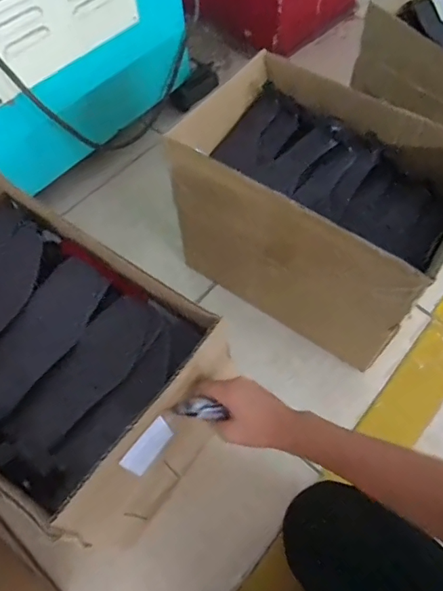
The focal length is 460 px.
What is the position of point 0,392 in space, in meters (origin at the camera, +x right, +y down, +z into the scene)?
(-0.272, 0.119, 0.602)

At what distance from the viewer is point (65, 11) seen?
82.8 centimetres

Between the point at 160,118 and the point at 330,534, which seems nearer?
the point at 330,534

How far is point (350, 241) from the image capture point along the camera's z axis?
2.073ft

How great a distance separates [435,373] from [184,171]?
24.35 inches

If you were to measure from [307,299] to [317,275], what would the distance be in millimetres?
91

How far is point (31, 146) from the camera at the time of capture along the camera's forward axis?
0.912 meters

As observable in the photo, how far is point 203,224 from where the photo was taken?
0.832 metres

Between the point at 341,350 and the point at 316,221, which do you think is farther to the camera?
the point at 341,350

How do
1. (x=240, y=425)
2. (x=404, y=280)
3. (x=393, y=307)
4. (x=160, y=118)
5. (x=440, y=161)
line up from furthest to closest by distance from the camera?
(x=160, y=118) → (x=440, y=161) → (x=393, y=307) → (x=404, y=280) → (x=240, y=425)

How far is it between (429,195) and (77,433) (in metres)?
0.680

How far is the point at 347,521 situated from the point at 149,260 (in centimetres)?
63.2

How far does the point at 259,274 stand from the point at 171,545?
48.4cm

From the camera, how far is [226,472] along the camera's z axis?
2.687 ft

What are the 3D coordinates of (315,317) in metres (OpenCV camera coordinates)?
(0.174, 0.040, 0.851)

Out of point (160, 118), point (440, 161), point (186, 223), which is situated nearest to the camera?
point (440, 161)

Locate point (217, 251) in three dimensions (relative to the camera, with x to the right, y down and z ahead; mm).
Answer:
(-7, -83, 880)

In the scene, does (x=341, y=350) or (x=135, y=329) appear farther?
(x=341, y=350)

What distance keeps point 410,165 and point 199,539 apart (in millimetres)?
734

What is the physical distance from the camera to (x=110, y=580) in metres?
0.779

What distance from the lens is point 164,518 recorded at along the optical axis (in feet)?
2.696

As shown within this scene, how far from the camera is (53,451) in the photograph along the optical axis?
55.9cm

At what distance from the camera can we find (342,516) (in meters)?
0.664
